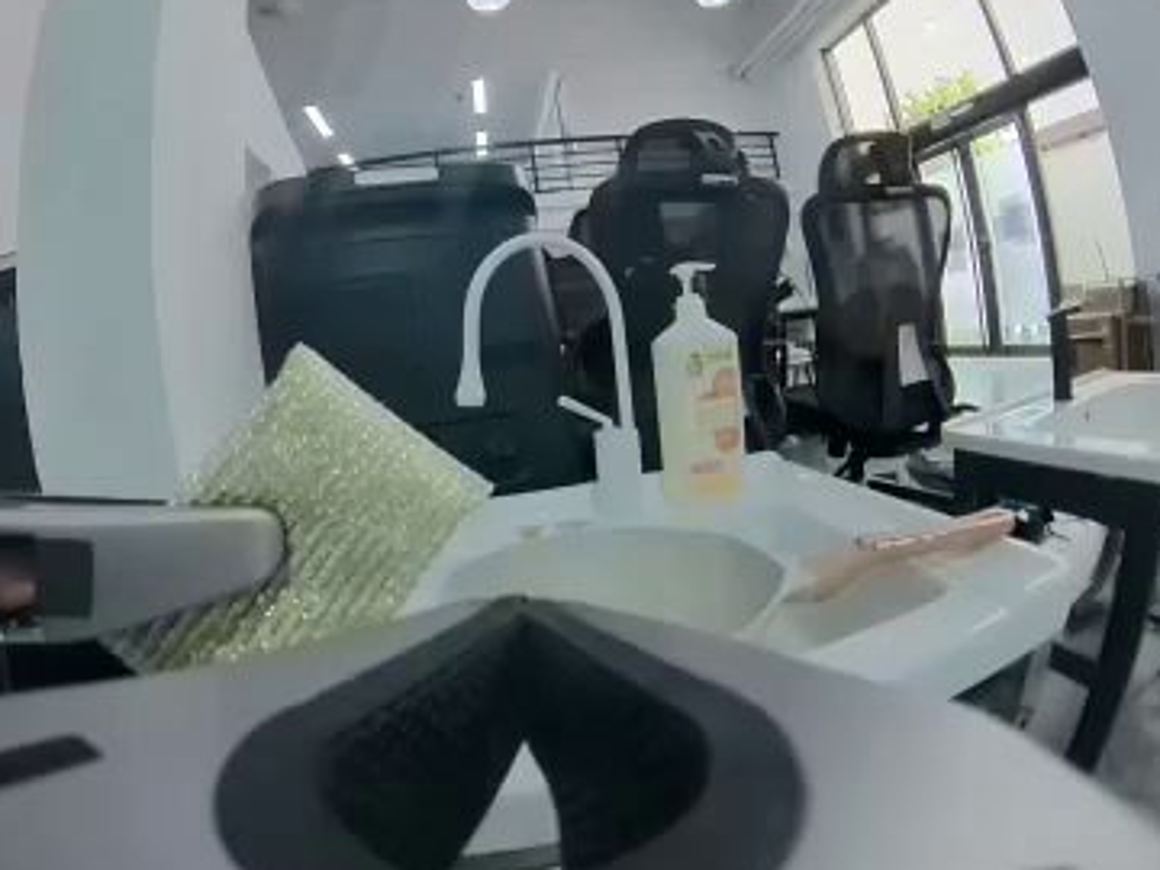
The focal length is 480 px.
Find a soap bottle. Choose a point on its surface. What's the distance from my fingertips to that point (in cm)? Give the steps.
Where the fingertips would meet: pixel (513, 596), depth ≈ 10.7 cm
Soap bottle: pixel (700, 401), depth ≈ 57.1 cm
Forward = object depth - fingertip depth = 57.1 - 10.7 = 46.4 cm
Right of the fingertips ≈ 19.7 cm
Down from the fingertips ≈ -1.2 cm
Straight-line distance = √(forward² + right² + down²) = √(46.4² + 19.7² + (-1.2)²) = 50.4 cm
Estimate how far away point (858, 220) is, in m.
1.077
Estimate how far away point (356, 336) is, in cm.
73.8
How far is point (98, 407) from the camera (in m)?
0.409
